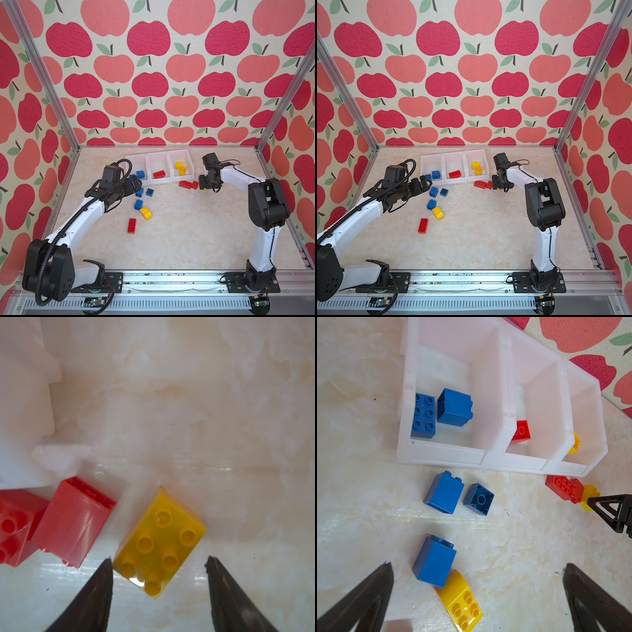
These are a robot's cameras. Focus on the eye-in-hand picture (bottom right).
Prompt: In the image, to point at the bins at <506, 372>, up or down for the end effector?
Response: Up

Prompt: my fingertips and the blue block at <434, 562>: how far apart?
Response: About 11.6cm

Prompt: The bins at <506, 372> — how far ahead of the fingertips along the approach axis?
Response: About 18.9cm

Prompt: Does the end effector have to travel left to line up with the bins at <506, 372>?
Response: Nope

